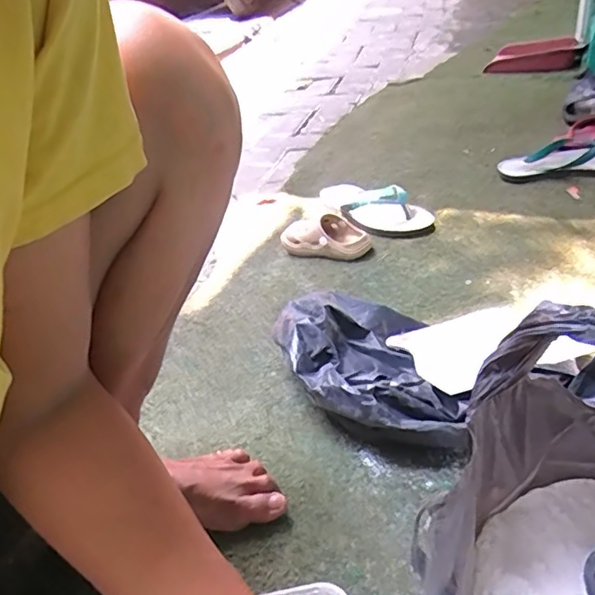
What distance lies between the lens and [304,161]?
1.364 meters

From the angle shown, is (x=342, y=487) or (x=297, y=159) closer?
(x=342, y=487)

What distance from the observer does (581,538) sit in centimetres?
41.3

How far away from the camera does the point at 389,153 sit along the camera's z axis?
4.163 ft

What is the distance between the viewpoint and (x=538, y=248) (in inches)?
34.58

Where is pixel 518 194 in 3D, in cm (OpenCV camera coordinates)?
(41.1, -19.2, 104.6)

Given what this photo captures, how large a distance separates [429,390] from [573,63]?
5.061 feet

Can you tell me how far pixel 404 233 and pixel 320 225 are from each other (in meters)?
0.152

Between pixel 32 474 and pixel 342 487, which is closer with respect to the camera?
pixel 32 474

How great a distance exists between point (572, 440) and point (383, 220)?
64.8 centimetres

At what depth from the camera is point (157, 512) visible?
0.315 metres

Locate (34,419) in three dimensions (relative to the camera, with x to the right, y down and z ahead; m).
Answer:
(-0.147, 0.068, 0.315)

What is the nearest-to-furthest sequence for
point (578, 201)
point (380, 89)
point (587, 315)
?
point (587, 315), point (578, 201), point (380, 89)

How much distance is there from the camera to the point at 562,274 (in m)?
0.810

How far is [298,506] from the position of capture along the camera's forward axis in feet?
1.742

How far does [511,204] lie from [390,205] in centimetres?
23.0

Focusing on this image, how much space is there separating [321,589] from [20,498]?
0.233 metres

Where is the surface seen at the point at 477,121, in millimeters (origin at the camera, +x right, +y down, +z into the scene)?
(442, -431, 1379)

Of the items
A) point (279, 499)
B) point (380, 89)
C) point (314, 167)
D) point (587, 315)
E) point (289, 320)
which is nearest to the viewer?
point (587, 315)

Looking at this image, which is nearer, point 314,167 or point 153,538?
point 153,538

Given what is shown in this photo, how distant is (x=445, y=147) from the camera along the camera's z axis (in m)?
1.274

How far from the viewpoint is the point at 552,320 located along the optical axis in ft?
0.962

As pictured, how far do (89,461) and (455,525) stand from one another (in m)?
0.216
